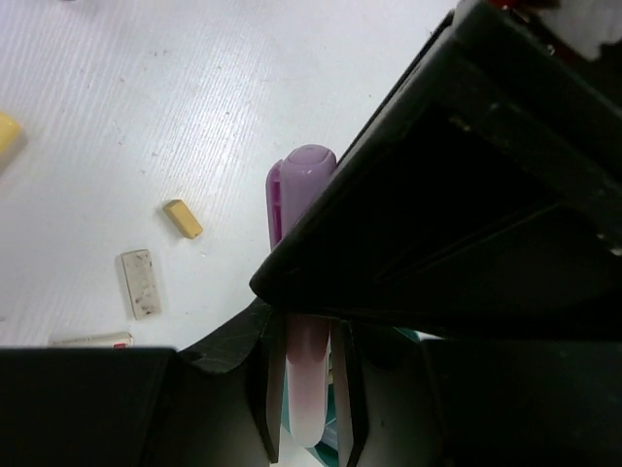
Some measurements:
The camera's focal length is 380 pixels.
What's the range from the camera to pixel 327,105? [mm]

Around 407 millimetres

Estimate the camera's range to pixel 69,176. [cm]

Around 27.7 centimetres

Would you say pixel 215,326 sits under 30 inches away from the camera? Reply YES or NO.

YES

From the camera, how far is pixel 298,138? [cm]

Around 38.9 centimetres

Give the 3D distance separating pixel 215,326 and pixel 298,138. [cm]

Around 20.0 centimetres

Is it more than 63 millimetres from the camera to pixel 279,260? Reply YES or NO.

YES

